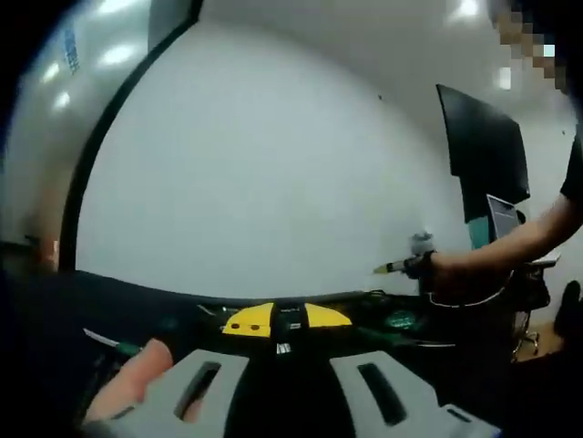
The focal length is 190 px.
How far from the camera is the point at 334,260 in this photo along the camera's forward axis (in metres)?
0.818

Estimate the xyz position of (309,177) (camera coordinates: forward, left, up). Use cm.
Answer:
(82.6, -6.1, 17.8)

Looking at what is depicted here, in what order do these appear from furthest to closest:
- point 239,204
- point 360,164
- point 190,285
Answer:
point 360,164
point 239,204
point 190,285

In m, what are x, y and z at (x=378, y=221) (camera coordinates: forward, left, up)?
(1.007, -0.465, -0.016)

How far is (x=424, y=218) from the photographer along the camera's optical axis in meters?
1.326

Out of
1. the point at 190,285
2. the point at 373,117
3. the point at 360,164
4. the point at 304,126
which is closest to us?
the point at 190,285

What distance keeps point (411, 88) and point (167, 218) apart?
7.101ft

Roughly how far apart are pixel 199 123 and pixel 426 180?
1.840m

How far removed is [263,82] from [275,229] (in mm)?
746

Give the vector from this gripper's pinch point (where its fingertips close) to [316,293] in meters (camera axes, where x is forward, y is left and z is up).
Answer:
(0.624, -0.091, -0.257)

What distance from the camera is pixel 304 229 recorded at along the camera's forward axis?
2.531 ft

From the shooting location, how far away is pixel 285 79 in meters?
0.875

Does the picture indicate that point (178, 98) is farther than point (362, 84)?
No

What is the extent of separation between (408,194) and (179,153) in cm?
141.6

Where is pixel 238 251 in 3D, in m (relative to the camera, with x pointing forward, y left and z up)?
(0.632, 0.194, -0.112)

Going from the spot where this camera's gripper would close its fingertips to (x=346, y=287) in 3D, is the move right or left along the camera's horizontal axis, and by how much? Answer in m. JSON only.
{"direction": "right", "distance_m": 0.240}

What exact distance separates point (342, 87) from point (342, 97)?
124mm

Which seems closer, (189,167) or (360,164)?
(189,167)

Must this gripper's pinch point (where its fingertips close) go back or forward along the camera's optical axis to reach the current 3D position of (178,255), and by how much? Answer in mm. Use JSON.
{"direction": "forward", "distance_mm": 407}

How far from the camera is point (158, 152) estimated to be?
0.537 m

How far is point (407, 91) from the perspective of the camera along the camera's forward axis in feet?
4.489

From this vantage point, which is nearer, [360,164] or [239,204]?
[239,204]

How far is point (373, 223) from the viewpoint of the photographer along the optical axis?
98.1cm

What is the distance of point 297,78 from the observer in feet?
3.021

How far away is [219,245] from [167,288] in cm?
23.6

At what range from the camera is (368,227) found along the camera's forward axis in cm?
95.8

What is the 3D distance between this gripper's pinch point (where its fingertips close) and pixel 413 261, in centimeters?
42.7
